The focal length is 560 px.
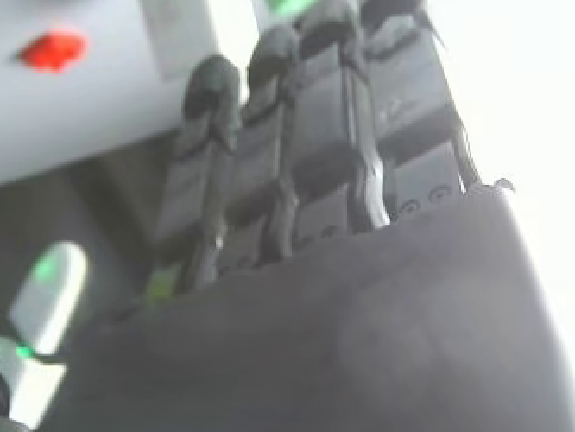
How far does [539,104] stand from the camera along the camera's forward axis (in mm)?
553

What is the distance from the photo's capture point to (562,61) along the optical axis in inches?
20.66

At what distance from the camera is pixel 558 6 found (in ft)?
1.640

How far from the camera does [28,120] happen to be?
47.6cm

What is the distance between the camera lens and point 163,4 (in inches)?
11.00

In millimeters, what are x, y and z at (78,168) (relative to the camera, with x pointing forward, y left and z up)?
(693, 269, 61)

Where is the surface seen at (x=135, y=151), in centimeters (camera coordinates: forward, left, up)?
(75.5, 21.1, 9.0)

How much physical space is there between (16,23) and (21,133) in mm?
217

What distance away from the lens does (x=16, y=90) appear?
0.400m

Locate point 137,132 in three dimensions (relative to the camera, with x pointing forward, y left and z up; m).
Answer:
(0.726, 0.201, 0.112)

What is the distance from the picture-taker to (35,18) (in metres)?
0.312

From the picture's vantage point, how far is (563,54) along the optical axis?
52.1cm

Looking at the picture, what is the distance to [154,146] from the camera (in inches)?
30.63
